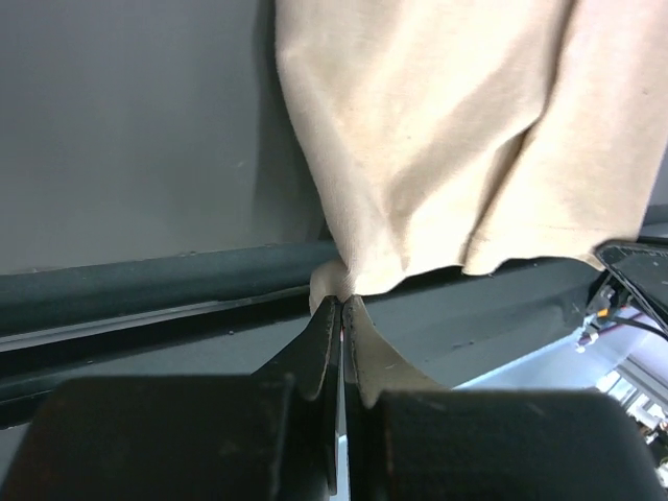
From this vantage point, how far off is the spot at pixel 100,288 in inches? Around 5.2 inches
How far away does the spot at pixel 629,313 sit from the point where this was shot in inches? Around 17.5 inches
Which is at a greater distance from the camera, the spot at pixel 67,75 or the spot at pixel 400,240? The spot at pixel 400,240
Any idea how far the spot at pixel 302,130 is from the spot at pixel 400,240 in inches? Around 2.9 inches
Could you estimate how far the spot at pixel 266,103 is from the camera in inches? Around 4.8 inches
